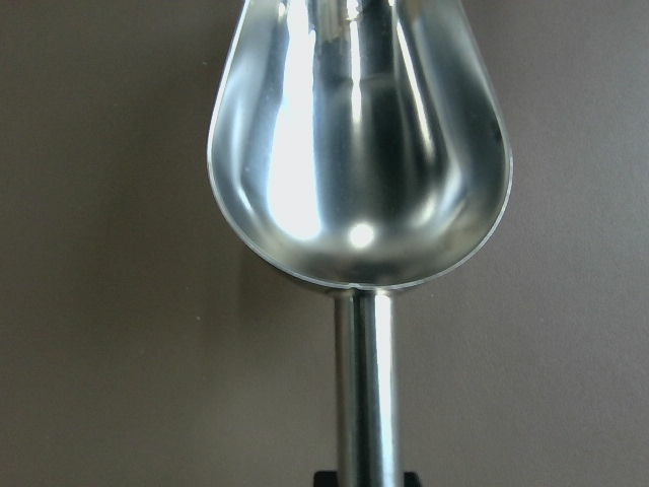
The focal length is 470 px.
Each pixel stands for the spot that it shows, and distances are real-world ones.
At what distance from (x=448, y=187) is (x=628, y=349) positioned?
0.379ft

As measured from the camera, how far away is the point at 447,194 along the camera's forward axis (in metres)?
0.156

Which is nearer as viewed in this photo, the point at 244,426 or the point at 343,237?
the point at 343,237

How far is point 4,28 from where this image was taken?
0.232 metres

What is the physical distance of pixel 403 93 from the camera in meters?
0.169

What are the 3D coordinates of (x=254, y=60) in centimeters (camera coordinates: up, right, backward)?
(6.4, -2.5, -16.5)

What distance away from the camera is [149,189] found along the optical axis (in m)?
0.217

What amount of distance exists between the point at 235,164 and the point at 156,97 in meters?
0.098

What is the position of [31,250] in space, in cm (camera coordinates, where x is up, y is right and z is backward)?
(-0.4, -13.5, -21.6)

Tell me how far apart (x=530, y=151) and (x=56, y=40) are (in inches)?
9.19

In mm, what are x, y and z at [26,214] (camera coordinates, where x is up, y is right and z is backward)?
(13, -139, -218)

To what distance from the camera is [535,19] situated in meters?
0.220

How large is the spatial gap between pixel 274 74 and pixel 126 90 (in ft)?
0.318

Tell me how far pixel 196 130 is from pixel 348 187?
9.7cm

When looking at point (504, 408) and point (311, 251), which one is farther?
point (504, 408)

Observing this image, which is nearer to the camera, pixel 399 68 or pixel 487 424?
pixel 399 68

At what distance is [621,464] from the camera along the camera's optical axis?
19.2cm

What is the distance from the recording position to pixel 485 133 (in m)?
0.164

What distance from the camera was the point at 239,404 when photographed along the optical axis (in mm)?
202

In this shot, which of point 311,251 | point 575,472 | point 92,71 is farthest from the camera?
point 92,71

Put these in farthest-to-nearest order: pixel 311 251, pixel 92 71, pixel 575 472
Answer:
1. pixel 92 71
2. pixel 575 472
3. pixel 311 251

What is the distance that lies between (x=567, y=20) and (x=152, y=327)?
0.779 ft

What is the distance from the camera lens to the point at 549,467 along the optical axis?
0.633 feet
